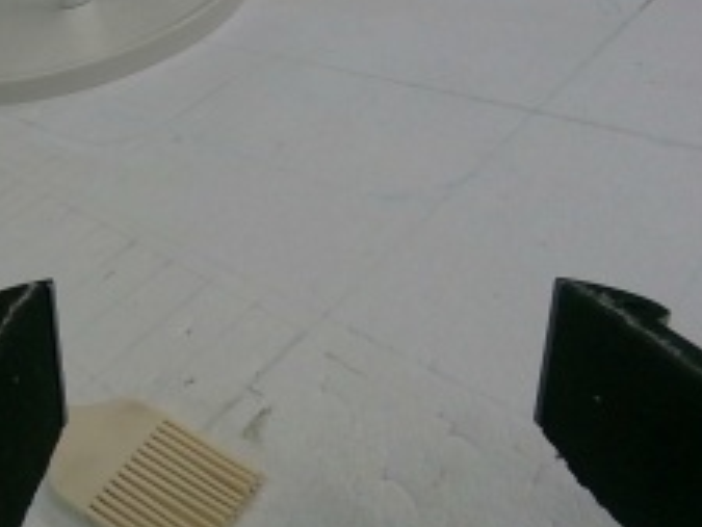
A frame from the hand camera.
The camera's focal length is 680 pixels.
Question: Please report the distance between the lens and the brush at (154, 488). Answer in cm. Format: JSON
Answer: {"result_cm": 14.9}

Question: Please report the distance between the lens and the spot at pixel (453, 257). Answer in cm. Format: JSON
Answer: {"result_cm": 20.8}

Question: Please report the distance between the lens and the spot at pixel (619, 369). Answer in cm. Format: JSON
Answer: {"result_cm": 9.0}

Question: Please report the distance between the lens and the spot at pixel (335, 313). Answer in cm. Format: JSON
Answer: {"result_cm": 19.4}

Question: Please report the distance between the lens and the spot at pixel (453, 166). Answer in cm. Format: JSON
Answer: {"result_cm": 24.4}

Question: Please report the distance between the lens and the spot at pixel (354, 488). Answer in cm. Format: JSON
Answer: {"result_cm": 15.2}

